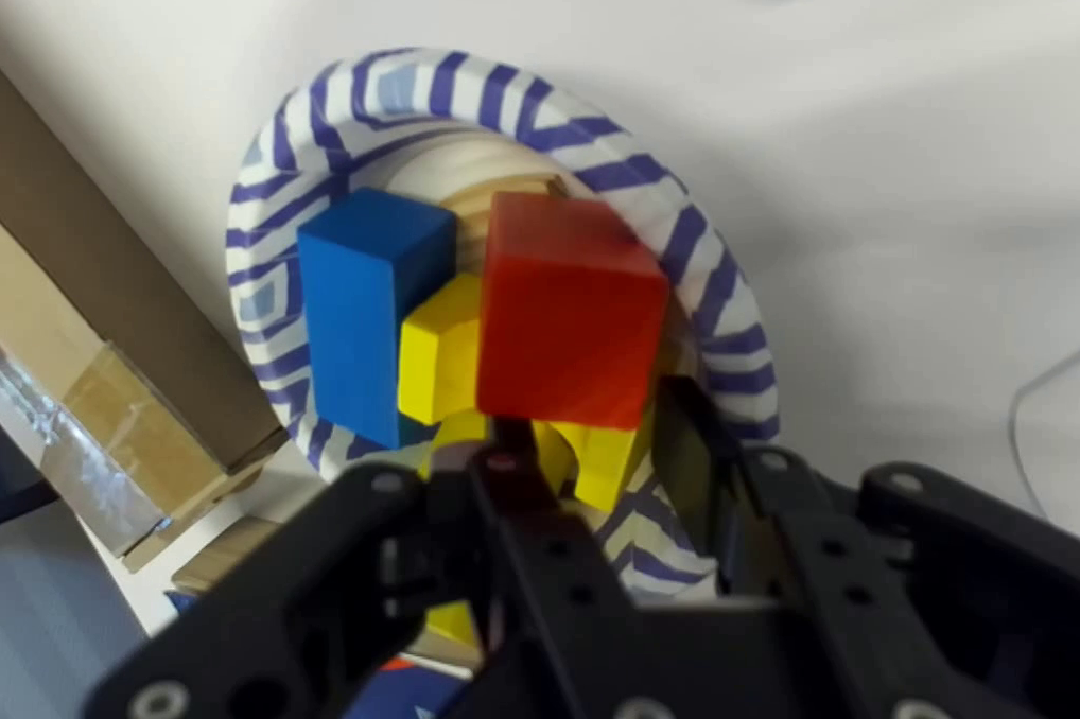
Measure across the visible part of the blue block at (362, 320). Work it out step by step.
Physical size ≈ 6.3 cm
Edges: (340, 426), (389, 194)
Apparent size = √((389 − 340)² + (426 − 194)²) = 237 px
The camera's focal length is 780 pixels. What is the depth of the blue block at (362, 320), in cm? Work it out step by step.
Distance = focal length × physical size ÷ apparent size = 780 × 6.3 ÷ 237 = 20.7 cm
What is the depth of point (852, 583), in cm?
9.1
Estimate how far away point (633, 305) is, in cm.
13.9
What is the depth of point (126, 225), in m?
0.300
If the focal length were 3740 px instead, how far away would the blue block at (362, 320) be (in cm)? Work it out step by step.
Distance = focal length × physical size ÷ apparent size = 3740 × 6.3 ÷ 237 = 99.4 cm
